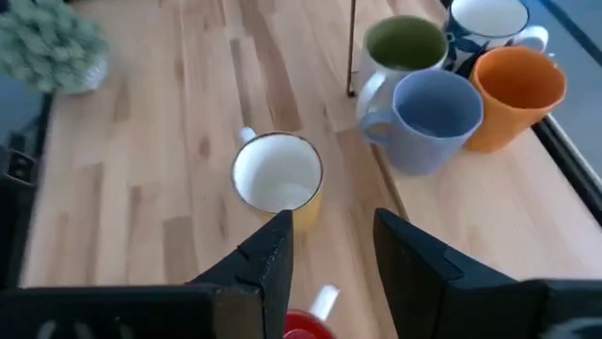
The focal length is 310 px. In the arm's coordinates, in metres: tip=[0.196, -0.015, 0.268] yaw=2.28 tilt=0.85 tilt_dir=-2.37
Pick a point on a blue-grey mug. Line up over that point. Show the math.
Blue-grey mug: at (434, 119)
Spot straight below the gripper: (334, 289)
Error right in the image ≈ 0.128 m
Error up in the image ≈ 0.189 m
Image right, in the arm's axes = (cos(yaw), sin(yaw)) = (cos(2.28), sin(2.28)) = (-0.651, 0.759)
Image up, in the arm's axes = (-sin(yaw), cos(yaw)) = (-0.759, -0.651)
Move = error right × image right + error up × image up = 0.128 × (-0.651, 0.759) + 0.189 × (-0.759, -0.651) = (-0.227, -0.026) m
Goal = tip + move = (0.196, -0.015) + (-0.227, -0.026) = (-0.031, -0.041) m
Distance to move = √((-0.227)² + (-0.026)²) = 0.228 m
Lined up before the move (within 0.02 m)? 0.228 ≥ 0.02, so no
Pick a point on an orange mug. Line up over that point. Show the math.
Orange mug: at (517, 79)
Spot straight below the gripper: (334, 289)
Error right in the image ≈ 0.217 m
Error up in the image ≈ 0.217 m
Image right, in the arm's axes = (cos(yaw), sin(yaw)) = (cos(2.28), sin(2.28)) = (-0.651, 0.759)
Image up, in the arm's axes = (-sin(yaw), cos(yaw)) = (-0.759, -0.651)
Move = error right × image right + error up × image up = 0.217 × (-0.651, 0.759) + 0.217 × (-0.759, -0.651) = (-0.306, 0.023) m
Goal = tip + move = (0.196, -0.015) + (-0.306, 0.023) = (-0.110, 0.008) m
Distance to move = √((-0.306)² + 0.023²) = 0.307 m
Lined up before the move (within 0.02 m)? 0.307 ≥ 0.02, so no
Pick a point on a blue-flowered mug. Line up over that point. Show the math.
Blue-flowered mug: at (485, 24)
Spot straight below the gripper: (334, 289)
Error right in the image ≈ 0.178 m
Error up in the image ≈ 0.263 m
Image right, in the arm's axes = (cos(yaw), sin(yaw)) = (cos(2.28), sin(2.28)) = (-0.651, 0.759)
Image up, in the arm's axes = (-sin(yaw), cos(yaw)) = (-0.759, -0.651)
Move = error right × image right + error up × image up = 0.178 × (-0.651, 0.759) + 0.263 × (-0.759, -0.651) = (-0.315, -0.036) m
Goal = tip + move = (0.196, -0.015) + (-0.315, -0.036) = (-0.119, -0.051) m
Distance to move = √((-0.315)² + (-0.036)²) = 0.317 m
Lined up before the move (within 0.02 m)? 0.317 ≥ 0.02, so no
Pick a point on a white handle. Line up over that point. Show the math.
White handle: at (533, 32)
Spot straight below the gripper: (334, 289)
Error right in the image ≈ 0.228 m
Error up in the image ≈ 0.252 m
Image right, in the arm's axes = (cos(yaw), sin(yaw)) = (cos(2.28), sin(2.28)) = (-0.651, 0.759)
Image up, in the arm's axes = (-sin(yaw), cos(yaw)) = (-0.759, -0.651)
Move = error right × image right + error up × image up = 0.228 × (-0.651, 0.759) + 0.252 × (-0.759, -0.651) = (-0.340, 0.009) m
Goal = tip + move = (0.196, -0.015) + (-0.340, 0.009) = (-0.144, -0.006) m
Distance to move = √((-0.340)² + 0.009²) = 0.340 m
Lined up before the move (within 0.02 m)? 0.340 ≥ 0.02, so no
